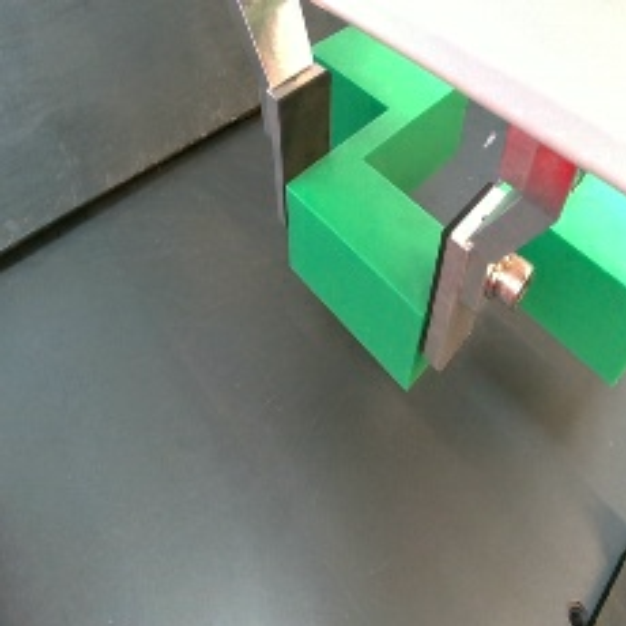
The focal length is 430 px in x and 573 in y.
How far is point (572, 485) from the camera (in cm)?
17.2
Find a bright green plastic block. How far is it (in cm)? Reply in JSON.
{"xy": [360, 240], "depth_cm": 14.5}
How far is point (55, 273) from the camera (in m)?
0.221
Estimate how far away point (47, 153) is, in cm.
22.4
